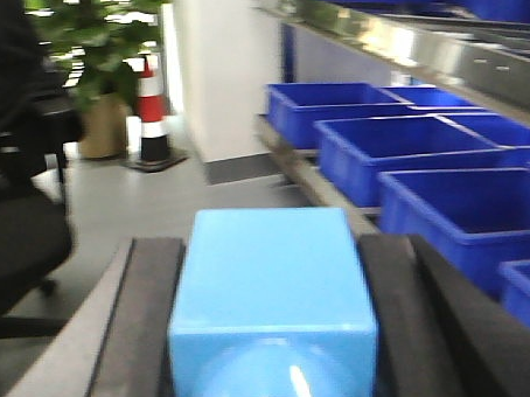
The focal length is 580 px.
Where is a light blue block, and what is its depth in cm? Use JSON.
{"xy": [274, 326], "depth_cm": 8.2}
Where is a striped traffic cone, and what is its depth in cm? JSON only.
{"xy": [158, 157], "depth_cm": 268.4}
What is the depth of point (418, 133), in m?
1.891
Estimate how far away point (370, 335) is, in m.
0.082
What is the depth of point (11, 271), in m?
1.258
